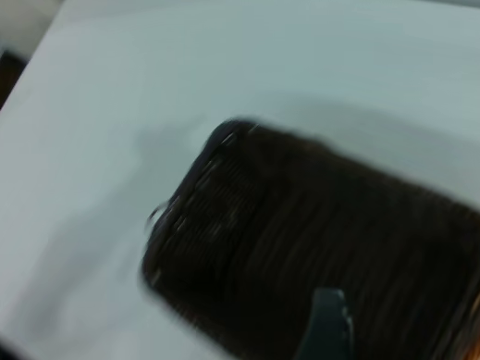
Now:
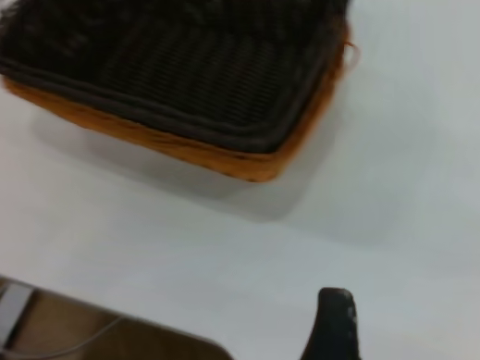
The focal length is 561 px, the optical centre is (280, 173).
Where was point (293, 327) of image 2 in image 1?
out of view
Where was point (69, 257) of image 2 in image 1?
out of view
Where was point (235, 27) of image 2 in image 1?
[380, 215]
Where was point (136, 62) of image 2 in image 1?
[281, 242]
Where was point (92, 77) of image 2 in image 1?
[241, 256]
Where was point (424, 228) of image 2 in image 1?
out of view
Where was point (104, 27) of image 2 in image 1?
[254, 199]
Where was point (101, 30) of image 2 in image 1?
[250, 203]
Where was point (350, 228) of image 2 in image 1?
out of view
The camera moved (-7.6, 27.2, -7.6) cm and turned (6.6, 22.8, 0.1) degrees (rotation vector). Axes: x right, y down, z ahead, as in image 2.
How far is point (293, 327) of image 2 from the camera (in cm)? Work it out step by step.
In image 1: out of view, so can't triangulate
Depth by eye ≈ 50.2 cm
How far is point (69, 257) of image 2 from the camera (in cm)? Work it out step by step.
In image 1: out of view, so can't triangulate
Depth by eye ≈ 54.7 cm
